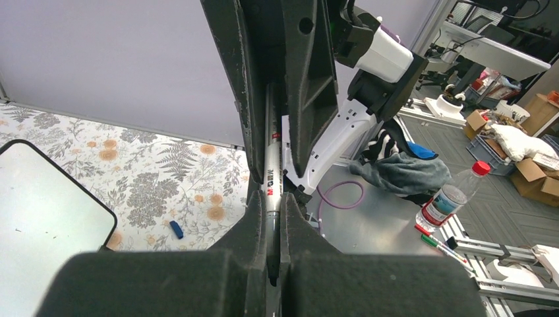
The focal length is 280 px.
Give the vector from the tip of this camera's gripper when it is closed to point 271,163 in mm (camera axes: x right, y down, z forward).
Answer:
(-3, -18, 1)

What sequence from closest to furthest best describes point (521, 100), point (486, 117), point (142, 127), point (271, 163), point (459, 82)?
point (271, 163) < point (142, 127) < point (459, 82) < point (486, 117) < point (521, 100)

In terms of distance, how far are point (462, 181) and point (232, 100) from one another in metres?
0.622

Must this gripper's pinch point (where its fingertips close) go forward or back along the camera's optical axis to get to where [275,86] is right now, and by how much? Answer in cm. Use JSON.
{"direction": "forward", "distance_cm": 3.8}

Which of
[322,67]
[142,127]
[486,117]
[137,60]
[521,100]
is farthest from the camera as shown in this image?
[521,100]

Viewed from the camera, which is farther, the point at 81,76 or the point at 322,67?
the point at 81,76

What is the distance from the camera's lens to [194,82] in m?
0.754

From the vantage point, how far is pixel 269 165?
150 mm

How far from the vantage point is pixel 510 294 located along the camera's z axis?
658mm

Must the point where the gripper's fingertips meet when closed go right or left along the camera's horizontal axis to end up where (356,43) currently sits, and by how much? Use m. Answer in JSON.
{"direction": "right", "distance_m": 0.082}

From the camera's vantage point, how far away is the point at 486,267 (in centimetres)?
72.0

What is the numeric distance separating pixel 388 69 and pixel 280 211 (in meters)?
0.399

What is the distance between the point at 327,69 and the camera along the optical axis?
0.185 metres

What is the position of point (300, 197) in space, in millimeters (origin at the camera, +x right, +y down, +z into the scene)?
(38, 66, 532)

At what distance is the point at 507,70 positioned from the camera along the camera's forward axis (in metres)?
0.858

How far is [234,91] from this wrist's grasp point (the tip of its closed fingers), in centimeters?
6.4

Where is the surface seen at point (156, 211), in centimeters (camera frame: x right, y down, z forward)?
(-26.4, 10.5, 60.0)

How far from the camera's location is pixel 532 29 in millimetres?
3259

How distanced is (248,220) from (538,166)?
3479 millimetres

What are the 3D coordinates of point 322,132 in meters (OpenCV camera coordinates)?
(0.026, -0.018, 0.180)

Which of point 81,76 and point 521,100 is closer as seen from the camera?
point 81,76

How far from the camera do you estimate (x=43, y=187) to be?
41.6 cm

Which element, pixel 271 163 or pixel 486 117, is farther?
pixel 486 117

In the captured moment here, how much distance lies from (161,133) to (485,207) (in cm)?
263.3

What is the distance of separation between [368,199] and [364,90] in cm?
37.6

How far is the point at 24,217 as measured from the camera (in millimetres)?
385

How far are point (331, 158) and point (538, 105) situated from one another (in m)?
4.411
